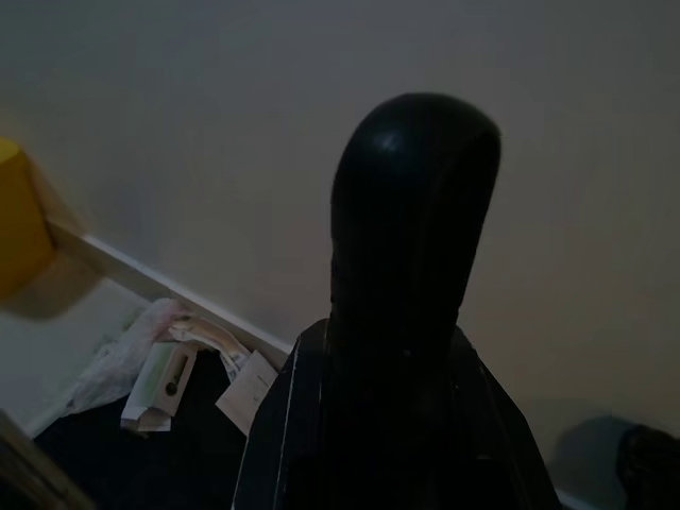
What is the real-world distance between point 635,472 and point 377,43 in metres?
0.37

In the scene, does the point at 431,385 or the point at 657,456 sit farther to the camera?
the point at 657,456

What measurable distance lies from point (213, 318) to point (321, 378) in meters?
0.55

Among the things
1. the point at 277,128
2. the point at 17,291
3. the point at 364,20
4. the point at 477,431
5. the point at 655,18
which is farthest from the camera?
the point at 17,291

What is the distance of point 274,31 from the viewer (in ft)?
1.02

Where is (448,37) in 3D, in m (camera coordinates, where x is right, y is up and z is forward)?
(0.069, 0.129, 0.257)

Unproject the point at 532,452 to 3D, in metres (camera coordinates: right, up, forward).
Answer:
(0.030, -0.030, 0.064)

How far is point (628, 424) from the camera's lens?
359 mm

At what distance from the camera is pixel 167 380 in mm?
538

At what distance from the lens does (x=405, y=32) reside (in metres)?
0.27

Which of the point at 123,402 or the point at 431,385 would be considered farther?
the point at 123,402

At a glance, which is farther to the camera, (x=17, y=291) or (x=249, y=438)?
(x=17, y=291)

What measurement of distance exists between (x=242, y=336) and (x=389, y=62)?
0.41 metres

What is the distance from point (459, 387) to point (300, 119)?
1.004 feet

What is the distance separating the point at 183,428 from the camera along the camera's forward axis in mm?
518

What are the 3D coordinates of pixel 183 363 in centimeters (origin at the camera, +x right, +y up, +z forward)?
(-19.9, -14.8, 56.6)

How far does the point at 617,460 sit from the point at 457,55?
334mm

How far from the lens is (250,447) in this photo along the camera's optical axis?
6.4 centimetres

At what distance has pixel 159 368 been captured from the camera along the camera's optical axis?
544 millimetres

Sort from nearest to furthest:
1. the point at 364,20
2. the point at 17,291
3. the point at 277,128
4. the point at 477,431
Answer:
the point at 477,431
the point at 364,20
the point at 277,128
the point at 17,291

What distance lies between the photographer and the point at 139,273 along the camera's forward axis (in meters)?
0.64

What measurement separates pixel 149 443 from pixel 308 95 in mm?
432

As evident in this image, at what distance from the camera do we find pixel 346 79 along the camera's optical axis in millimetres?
304
